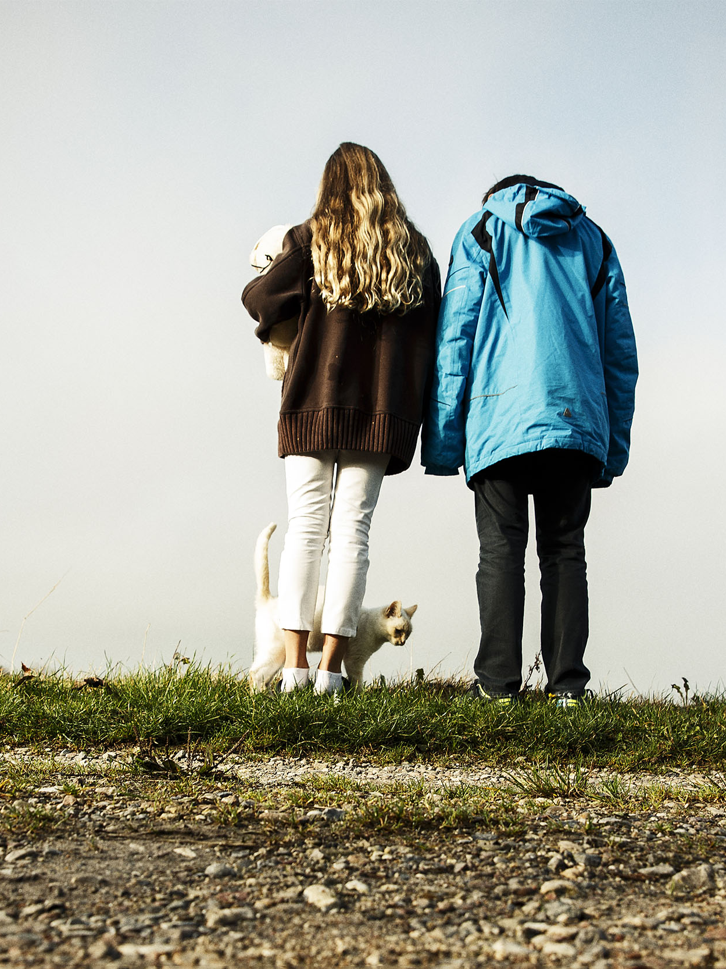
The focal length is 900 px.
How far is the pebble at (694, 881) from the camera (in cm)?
222.5
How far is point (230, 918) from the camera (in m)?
1.91
